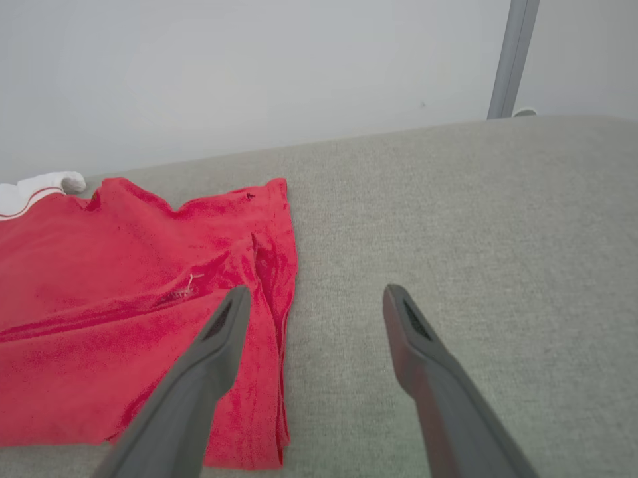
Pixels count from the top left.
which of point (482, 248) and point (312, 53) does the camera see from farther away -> Point (312, 53)
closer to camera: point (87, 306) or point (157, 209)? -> Point (87, 306)
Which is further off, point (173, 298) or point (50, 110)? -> Point (50, 110)
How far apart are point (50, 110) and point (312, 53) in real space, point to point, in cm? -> About 41.6 centimetres
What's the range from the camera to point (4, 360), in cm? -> About 19.4 centimetres
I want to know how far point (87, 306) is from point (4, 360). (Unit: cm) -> About 5.7 centimetres
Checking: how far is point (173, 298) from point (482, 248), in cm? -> About 21.0 centimetres
